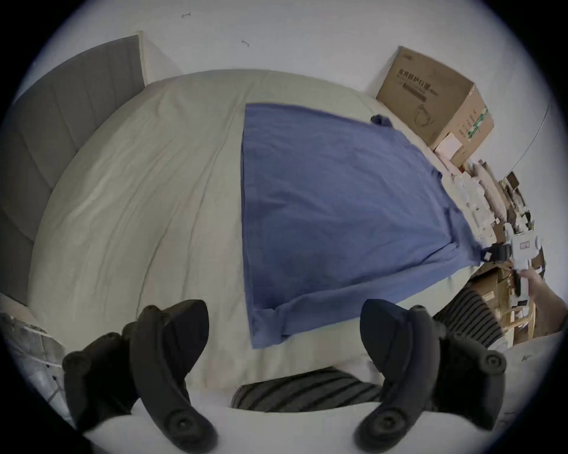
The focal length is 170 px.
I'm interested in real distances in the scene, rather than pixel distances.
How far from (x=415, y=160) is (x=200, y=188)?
0.603 metres

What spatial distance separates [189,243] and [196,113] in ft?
1.113

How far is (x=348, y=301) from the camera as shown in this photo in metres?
0.169

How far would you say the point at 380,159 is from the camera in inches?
13.29

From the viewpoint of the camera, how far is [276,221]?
0.201m

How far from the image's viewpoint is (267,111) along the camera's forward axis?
1.126ft

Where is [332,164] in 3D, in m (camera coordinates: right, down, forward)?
(0.087, -0.114, 0.279)

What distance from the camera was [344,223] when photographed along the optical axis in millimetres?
221

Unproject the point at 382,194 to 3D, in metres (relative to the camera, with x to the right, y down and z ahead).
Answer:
(0.181, -0.061, 0.272)

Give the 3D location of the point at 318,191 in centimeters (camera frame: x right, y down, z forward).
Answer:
(4.9, -5.3, 23.8)

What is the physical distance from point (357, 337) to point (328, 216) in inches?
6.17

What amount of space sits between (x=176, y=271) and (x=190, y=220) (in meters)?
0.062

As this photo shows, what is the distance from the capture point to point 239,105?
346mm

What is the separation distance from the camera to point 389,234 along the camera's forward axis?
0.231 meters

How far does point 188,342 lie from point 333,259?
17.0 cm

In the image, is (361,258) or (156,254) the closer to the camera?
(156,254)

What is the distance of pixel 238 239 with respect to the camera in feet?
0.597

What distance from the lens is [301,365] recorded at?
0.427 feet

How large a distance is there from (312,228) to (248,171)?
12.2cm

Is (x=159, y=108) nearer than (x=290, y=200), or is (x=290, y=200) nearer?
(x=290, y=200)

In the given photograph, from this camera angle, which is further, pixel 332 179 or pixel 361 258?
pixel 332 179

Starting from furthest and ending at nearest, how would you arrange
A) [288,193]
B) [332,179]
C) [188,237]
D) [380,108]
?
1. [380,108]
2. [332,179]
3. [288,193]
4. [188,237]

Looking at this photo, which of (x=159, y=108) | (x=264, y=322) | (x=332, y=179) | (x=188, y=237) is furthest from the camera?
(x=159, y=108)
